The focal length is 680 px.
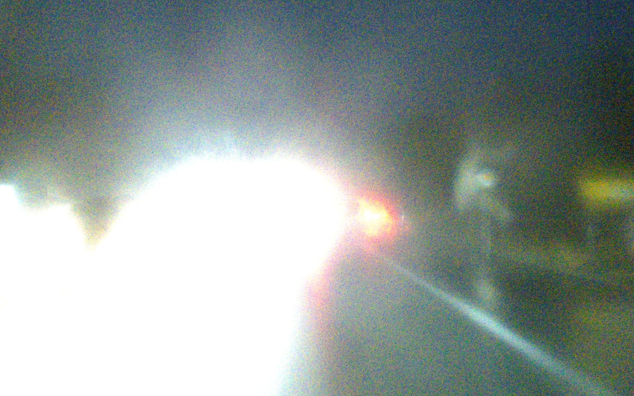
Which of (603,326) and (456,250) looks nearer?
(603,326)

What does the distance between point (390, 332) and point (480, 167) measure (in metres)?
20.1

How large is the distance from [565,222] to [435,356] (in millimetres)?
12800

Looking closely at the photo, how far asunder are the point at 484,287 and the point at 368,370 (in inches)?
853

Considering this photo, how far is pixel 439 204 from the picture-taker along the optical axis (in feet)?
89.7

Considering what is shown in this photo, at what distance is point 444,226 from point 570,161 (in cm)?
914

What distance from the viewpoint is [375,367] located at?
22.2 feet

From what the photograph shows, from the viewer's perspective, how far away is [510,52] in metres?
26.3

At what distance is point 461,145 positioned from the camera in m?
27.1

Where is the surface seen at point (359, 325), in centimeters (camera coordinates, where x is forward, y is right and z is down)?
(867, 54, 157)

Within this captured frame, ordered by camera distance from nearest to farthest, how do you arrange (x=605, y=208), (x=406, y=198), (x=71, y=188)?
(x=71, y=188) → (x=605, y=208) → (x=406, y=198)

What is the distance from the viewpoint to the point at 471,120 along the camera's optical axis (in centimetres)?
2703

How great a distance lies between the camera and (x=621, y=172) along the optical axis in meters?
18.3

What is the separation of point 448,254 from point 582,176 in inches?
400

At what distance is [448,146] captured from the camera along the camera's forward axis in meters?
27.3

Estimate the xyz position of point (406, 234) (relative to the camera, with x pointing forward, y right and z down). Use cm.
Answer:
(5455, 722, 285)

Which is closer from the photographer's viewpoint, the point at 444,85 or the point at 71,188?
the point at 71,188

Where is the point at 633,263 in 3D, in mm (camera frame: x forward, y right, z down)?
(13503, 6360, 1254)

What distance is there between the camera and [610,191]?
1826cm

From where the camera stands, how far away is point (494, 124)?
2682 cm

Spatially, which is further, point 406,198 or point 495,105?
point 406,198

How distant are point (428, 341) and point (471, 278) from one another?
20186 millimetres

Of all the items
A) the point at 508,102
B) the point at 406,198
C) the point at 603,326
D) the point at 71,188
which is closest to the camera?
the point at 71,188
